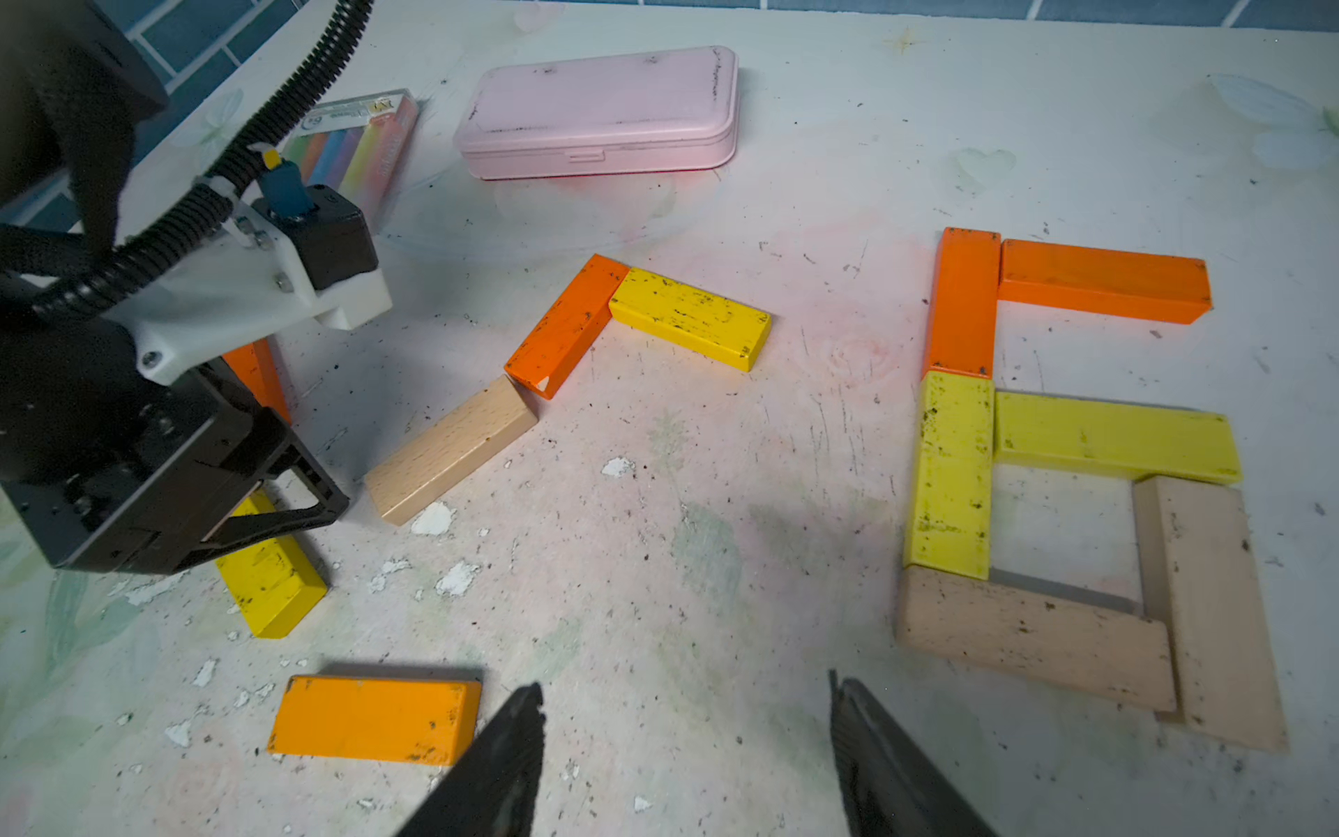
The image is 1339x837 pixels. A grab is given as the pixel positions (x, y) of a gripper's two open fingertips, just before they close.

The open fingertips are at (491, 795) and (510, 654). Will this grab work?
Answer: No

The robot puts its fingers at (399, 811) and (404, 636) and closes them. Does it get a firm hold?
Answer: Yes

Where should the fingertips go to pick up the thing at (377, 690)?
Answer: [[368, 788], [399, 652]]

